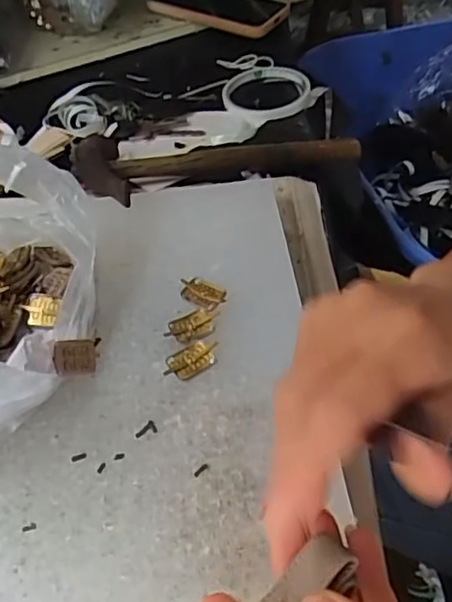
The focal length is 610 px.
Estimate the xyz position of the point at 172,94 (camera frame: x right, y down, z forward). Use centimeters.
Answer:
(-5.3, -20.7, 60.2)

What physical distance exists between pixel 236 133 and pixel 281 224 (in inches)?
6.18

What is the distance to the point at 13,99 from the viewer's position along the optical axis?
2.113 ft

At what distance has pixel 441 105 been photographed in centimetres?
84.0

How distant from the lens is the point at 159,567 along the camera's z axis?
0.27 metres

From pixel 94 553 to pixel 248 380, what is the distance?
11.0 cm

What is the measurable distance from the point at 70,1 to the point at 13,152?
1.216ft

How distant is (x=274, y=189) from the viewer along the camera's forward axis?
45.9 cm

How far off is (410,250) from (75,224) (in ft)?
1.21

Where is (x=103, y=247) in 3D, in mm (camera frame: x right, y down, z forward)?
(-81, -35, 403)

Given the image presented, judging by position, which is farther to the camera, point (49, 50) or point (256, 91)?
point (49, 50)

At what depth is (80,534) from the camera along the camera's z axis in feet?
0.92

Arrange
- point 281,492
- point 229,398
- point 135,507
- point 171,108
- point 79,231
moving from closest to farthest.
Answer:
1. point 281,492
2. point 135,507
3. point 229,398
4. point 79,231
5. point 171,108

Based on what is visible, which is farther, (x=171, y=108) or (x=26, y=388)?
(x=171, y=108)

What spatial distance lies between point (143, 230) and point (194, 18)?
39.0cm

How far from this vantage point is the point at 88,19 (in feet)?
2.14

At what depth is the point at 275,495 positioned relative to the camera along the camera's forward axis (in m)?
0.20

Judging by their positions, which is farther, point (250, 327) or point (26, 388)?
point (250, 327)

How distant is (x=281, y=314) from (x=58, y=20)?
19.52 inches

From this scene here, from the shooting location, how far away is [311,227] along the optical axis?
43.8 cm

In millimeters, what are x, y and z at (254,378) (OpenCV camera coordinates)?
(15, 41, 327)

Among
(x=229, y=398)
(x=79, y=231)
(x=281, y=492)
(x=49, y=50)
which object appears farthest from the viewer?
(x=49, y=50)

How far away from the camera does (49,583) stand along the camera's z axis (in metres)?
0.27
